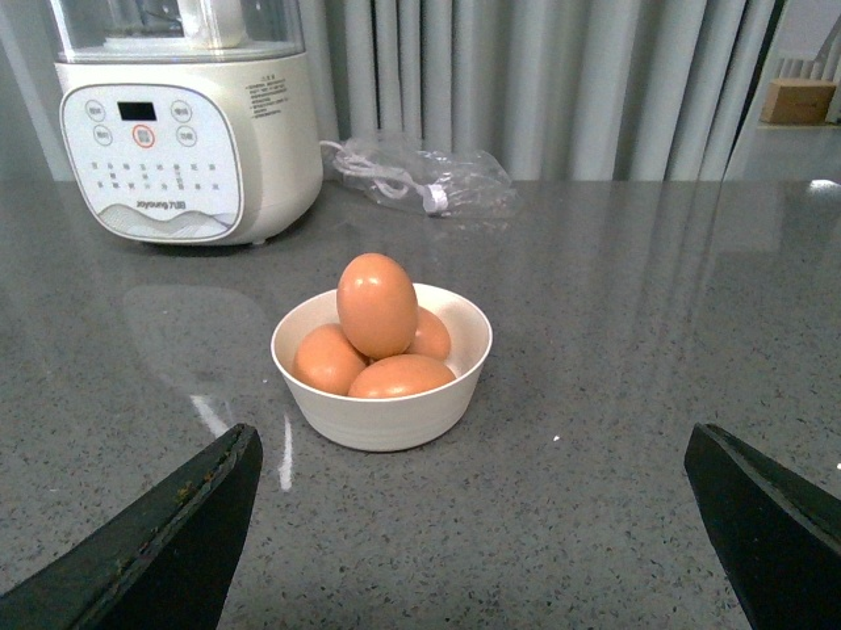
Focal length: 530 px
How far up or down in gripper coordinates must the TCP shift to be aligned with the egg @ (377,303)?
down: 5.4 cm
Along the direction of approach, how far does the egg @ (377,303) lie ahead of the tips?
15.6 cm
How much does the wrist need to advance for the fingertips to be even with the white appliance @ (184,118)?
35.9 cm
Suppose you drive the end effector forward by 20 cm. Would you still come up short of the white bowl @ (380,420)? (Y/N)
N
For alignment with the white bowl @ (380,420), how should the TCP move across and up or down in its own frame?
left: 2.8 cm; down: 9.3 cm
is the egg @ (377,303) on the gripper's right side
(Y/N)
N
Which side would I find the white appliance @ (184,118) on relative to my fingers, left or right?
left
